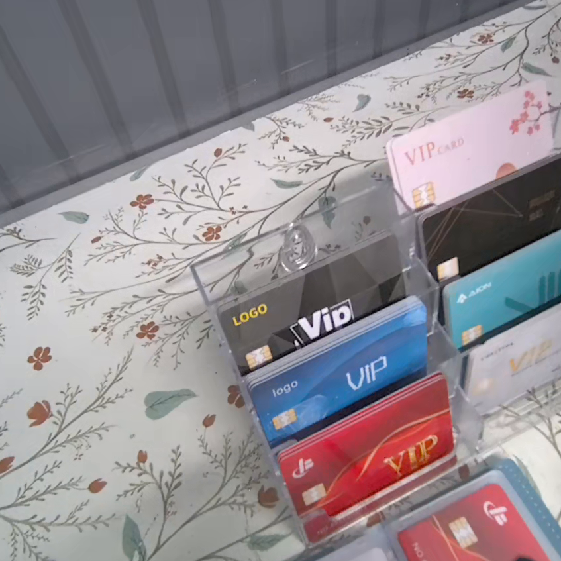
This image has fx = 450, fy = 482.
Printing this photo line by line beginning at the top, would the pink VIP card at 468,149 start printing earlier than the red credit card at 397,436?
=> yes
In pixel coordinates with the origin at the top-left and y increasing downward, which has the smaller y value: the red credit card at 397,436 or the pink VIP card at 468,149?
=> the pink VIP card
